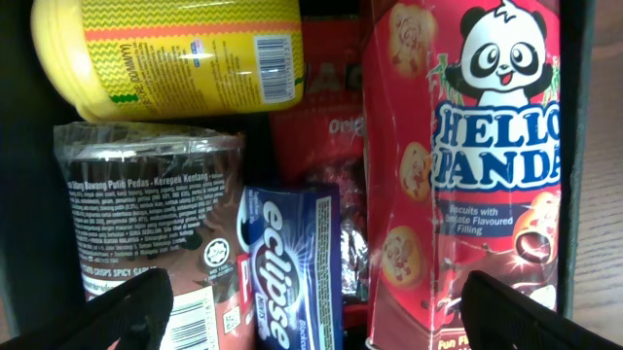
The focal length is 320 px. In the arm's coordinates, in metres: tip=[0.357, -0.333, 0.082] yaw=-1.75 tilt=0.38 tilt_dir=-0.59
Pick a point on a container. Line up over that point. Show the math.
Container: at (152, 58)
Spot straight below the gripper: (300, 256)
Gap right in the picture ≈ -0.051 m
Gap up in the picture ≈ 0.071 m
Picture right, in the arm's axes = (cos(yaw), sin(yaw)) = (cos(-1.75), sin(-1.75)) = (-0.178, -0.984)
Picture up, in the arm's axes = (-sin(yaw), cos(yaw)) = (0.984, -0.178)
Move = gap right × picture right + gap up × picture up = -0.051 × (-0.178, -0.984) + 0.071 × (0.984, -0.178) = (0.079, 0.038) m
Target = tip + move = (0.357, -0.333) + (0.079, 0.038) = (0.436, -0.295) m
Length of the move = √(0.079² + 0.038²) = 0.088 m
Already lined up (within 0.02 m)? 0.088 ≥ 0.02, so no
